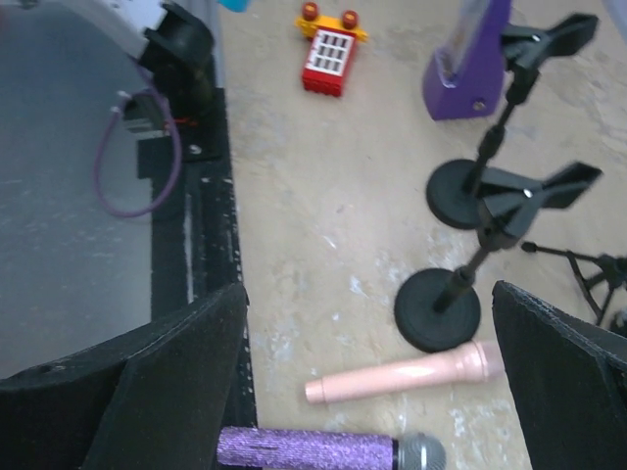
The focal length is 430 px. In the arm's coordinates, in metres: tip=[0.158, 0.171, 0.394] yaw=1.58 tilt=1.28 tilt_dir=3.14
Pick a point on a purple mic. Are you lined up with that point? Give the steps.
Purple mic: at (250, 447)
Spot straight below the gripper: (355, 413)
Offset right in the image ~ -0.109 m
Offset up in the image ~ -0.038 m
Image right, in the arm's axes = (cos(yaw), sin(yaw)) = (cos(1.58), sin(1.58)) = (-0.009, 1.000)
Image up, in the arm's axes = (-sin(yaw), cos(yaw)) = (-1.000, -0.009)
Move = offset right * image right + offset up * image up = -0.109 * (-0.009, 1.000) + (-0.038) * (-1.000, -0.009) = (0.039, -0.109) m
New position = tip + move = (0.158, 0.171) + (0.039, -0.109) = (0.197, 0.062) m
Length of the move = sqrt(0.039**2 + (-0.109)**2) = 0.116 m
Lined up (within 0.02 m)? 0.116 >= 0.02, so no
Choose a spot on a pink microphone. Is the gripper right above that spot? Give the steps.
Pink microphone: at (469, 362)
Spot straight below the gripper: (355, 413)
Offset right in the image ~ 0.126 m
Offset up in the image ~ 0.050 m
Image right, in the arm's axes = (cos(yaw), sin(yaw)) = (cos(1.58), sin(1.58)) = (-0.009, 1.000)
Image up, in the arm's axes = (-sin(yaw), cos(yaw)) = (-1.000, -0.009)
Move = offset right * image right + offset up * image up = 0.126 * (-0.009, 1.000) + 0.050 * (-1.000, -0.009) = (-0.051, 0.126) m
New position = tip + move = (0.158, 0.171) + (-0.051, 0.126) = (0.107, 0.297) m
Length of the move = sqrt((-0.051)**2 + 0.126**2) = 0.136 m
Lined up (within 0.02 m)? 0.136 >= 0.02, so no
